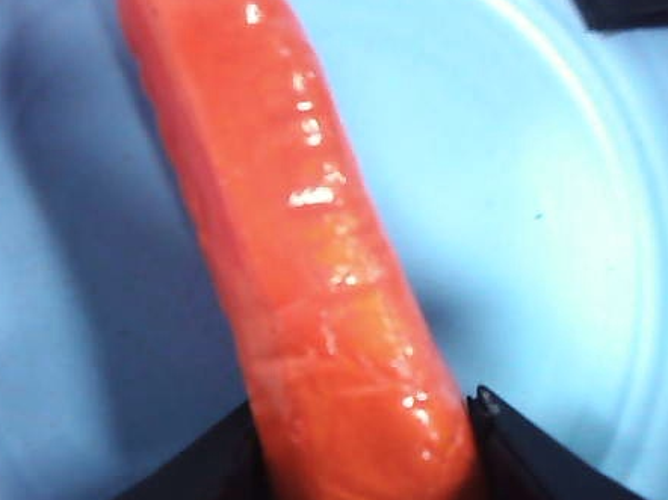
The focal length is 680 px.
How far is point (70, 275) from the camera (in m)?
0.151
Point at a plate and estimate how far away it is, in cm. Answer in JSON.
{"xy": [573, 183], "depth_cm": 18.9}
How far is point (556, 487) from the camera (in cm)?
9.1
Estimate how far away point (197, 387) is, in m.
0.157
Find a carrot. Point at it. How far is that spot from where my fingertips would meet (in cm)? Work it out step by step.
Where the fingertips would meet: pixel (381, 436), depth ≈ 12.3 cm
Carrot: pixel (352, 390), depth ≈ 10.3 cm
Ahead = object depth - fingertip depth = 10.3 - 12.3 = -2.0 cm
Right of the fingertips ≈ -0.4 cm
Down from the fingertips ≈ -1.2 cm
Distance = √(ahead² + right² + down²) = √((-2.0)² + (-0.4)² + (-1.2)²) = 2.4 cm
